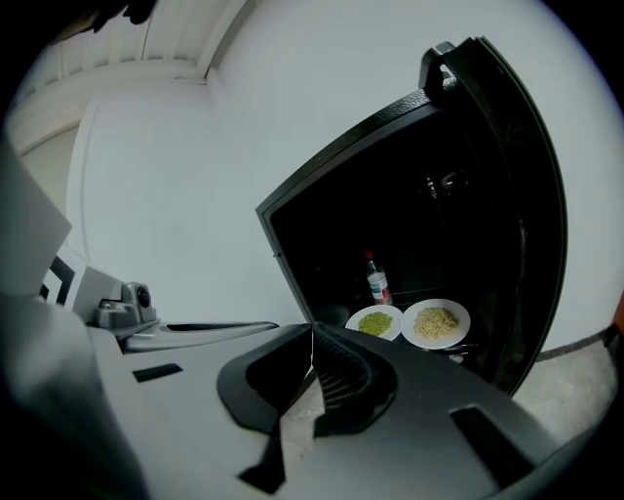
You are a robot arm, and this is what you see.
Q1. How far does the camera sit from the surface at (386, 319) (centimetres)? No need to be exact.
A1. 33 cm, roughly.

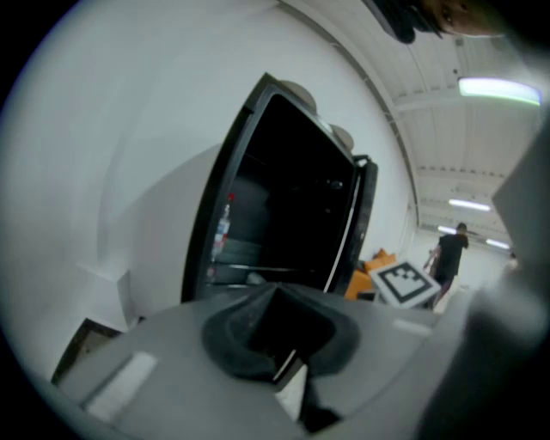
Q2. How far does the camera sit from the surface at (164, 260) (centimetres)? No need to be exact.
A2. 41 cm, roughly.

